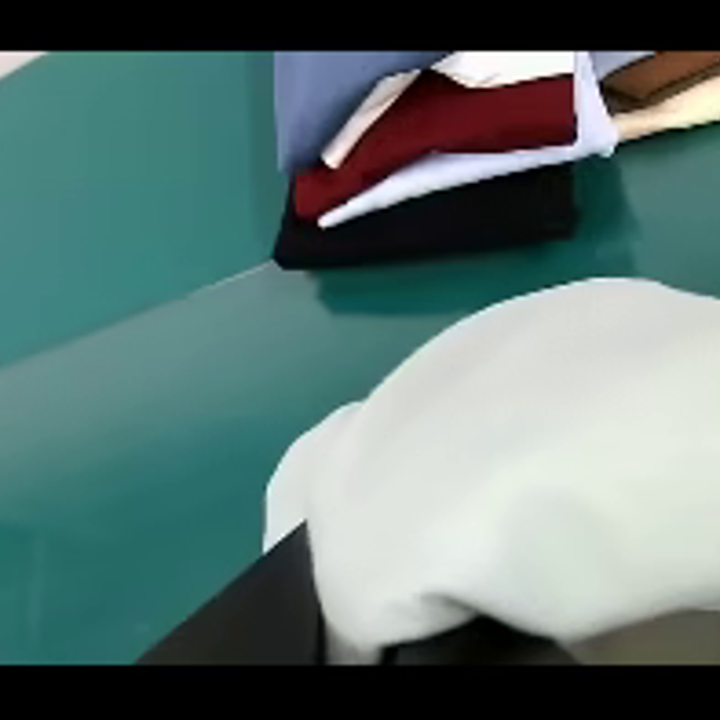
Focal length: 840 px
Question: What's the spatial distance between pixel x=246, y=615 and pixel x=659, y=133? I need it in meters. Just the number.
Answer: 0.479

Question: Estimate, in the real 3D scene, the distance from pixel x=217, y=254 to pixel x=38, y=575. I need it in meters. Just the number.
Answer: 0.262

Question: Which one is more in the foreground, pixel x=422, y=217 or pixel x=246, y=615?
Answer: pixel x=246, y=615

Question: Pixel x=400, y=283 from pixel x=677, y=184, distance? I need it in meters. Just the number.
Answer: 0.169

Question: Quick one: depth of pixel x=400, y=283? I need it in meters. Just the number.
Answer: 0.538

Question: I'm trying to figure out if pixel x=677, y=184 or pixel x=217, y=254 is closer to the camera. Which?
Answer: pixel x=677, y=184

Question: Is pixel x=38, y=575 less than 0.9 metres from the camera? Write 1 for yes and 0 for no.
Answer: 1

